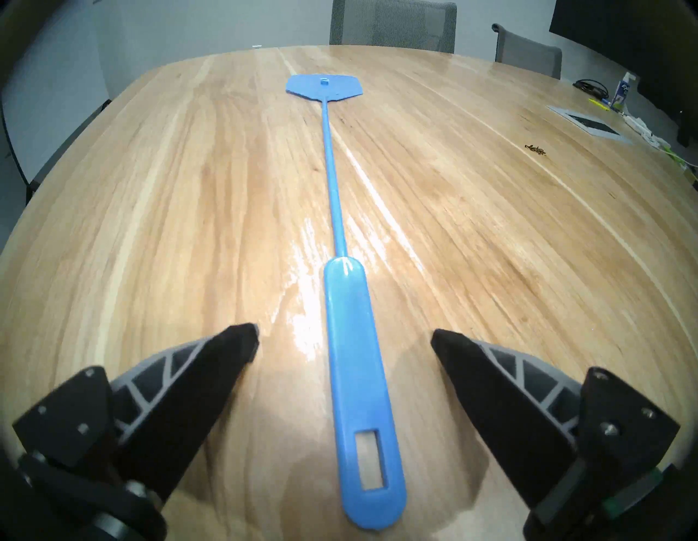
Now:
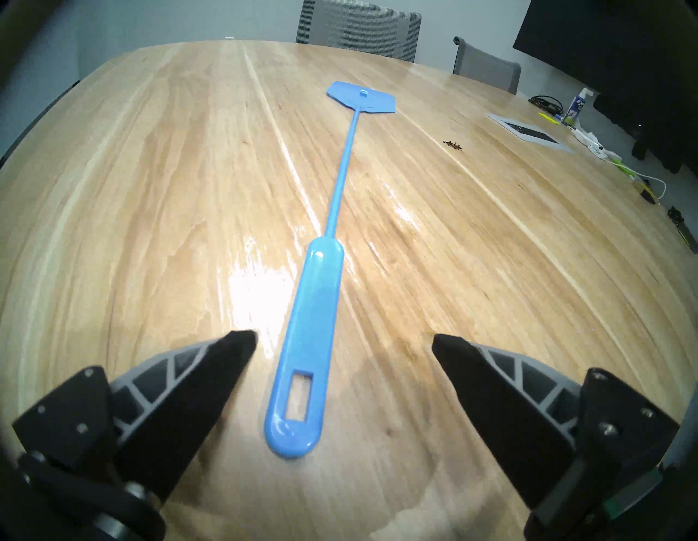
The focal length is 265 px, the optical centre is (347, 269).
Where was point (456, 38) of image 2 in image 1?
[495, 25]
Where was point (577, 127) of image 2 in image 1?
[626, 112]
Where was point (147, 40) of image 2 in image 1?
[175, 55]
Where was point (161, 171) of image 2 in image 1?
[228, 215]
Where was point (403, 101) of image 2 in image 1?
[467, 101]
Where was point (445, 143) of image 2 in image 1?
[528, 148]
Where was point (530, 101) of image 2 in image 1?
[575, 85]
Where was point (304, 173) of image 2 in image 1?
[392, 204]
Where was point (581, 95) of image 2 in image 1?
[625, 79]
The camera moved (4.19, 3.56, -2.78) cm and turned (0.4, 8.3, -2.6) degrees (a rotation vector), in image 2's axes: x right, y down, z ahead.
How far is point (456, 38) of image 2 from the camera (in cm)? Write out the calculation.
Same point in image 1: (495, 25)
Lens distortion: too large to triangulate
Estimated depth ~ 91.9 cm
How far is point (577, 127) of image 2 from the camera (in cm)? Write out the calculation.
Same point in image 1: (626, 112)
Lens distortion: too large to triangulate
Estimated depth ~ 93.9 cm
